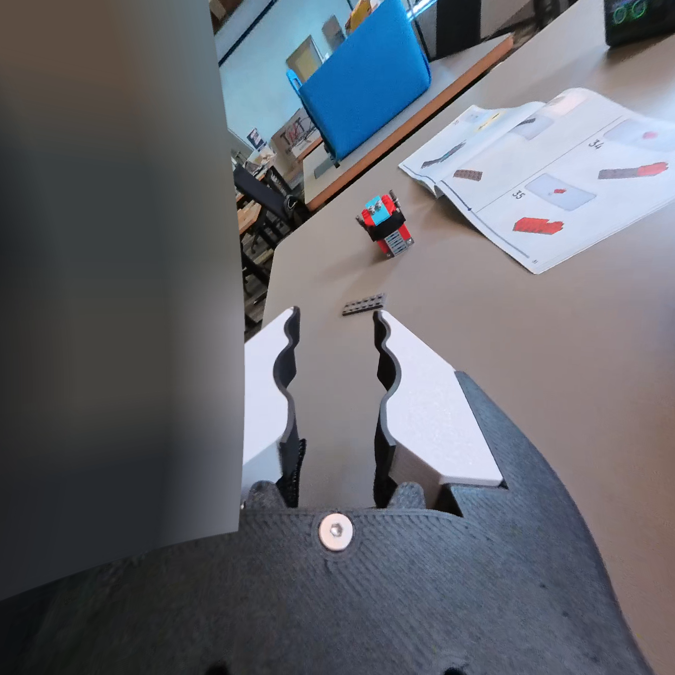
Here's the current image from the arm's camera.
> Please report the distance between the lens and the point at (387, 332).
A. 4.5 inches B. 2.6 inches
A. 4.5 inches
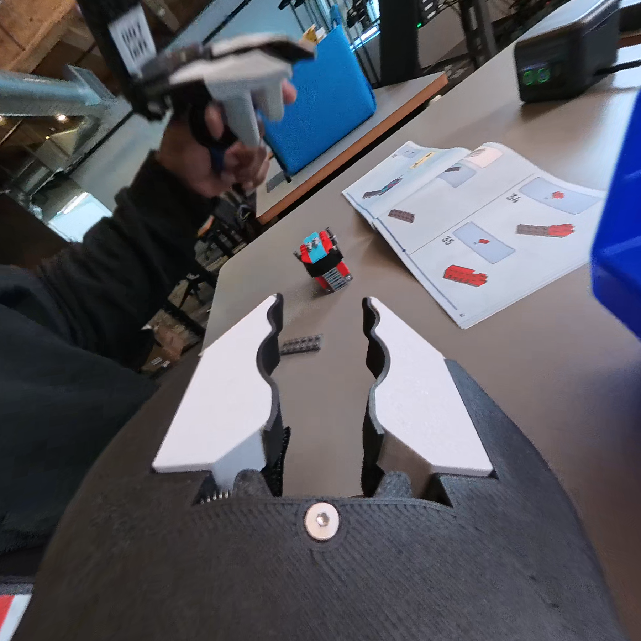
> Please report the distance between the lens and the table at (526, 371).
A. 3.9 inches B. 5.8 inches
B. 5.8 inches
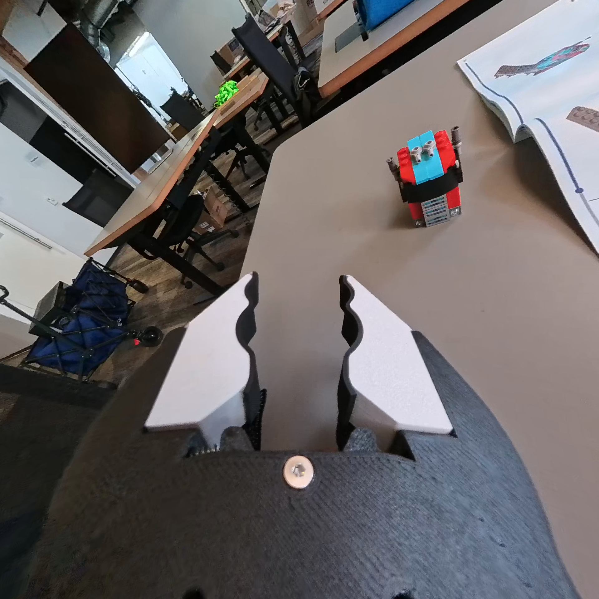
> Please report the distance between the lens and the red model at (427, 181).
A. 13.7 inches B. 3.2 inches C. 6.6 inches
C. 6.6 inches
